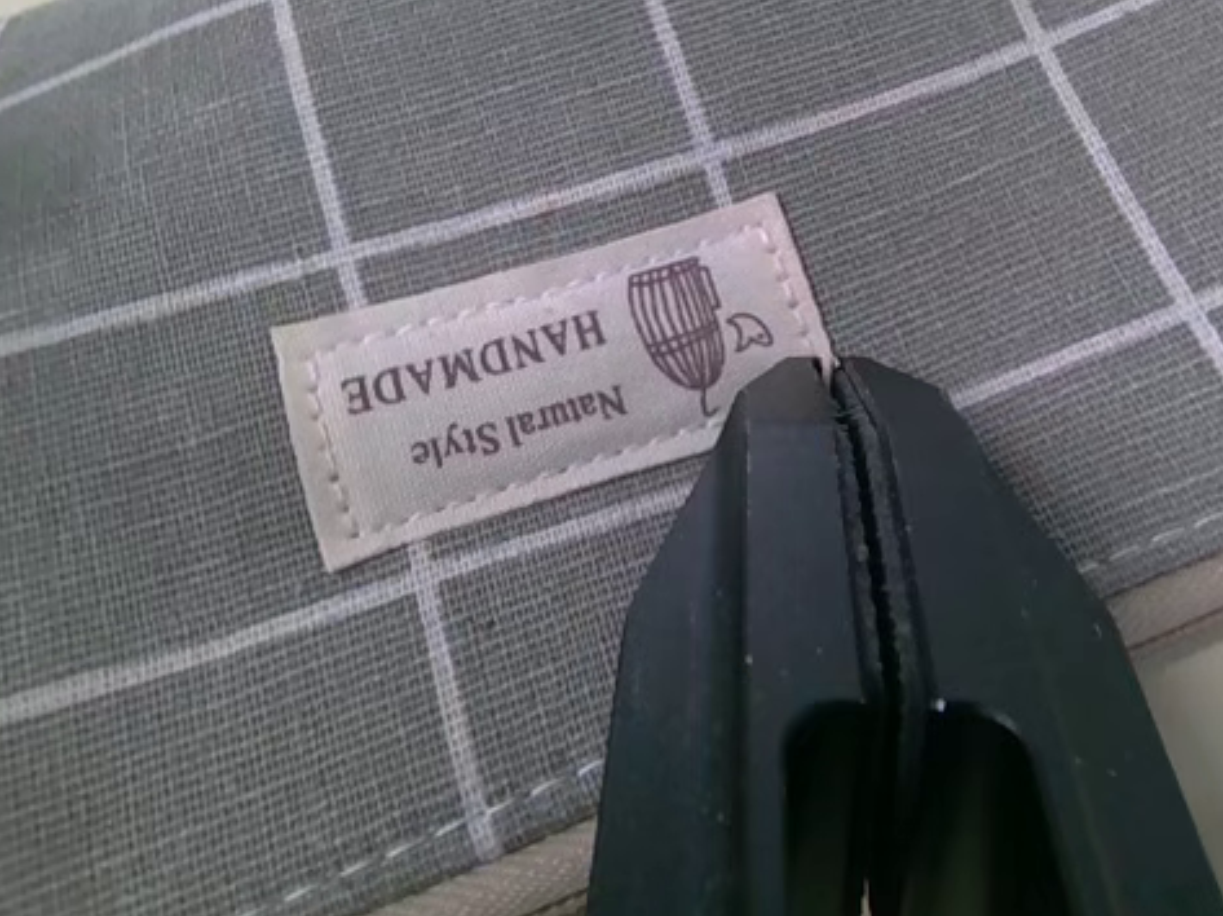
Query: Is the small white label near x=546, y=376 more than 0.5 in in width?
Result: Yes
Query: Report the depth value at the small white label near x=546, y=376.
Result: 10.5 cm
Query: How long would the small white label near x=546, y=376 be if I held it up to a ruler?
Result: 5.5 cm
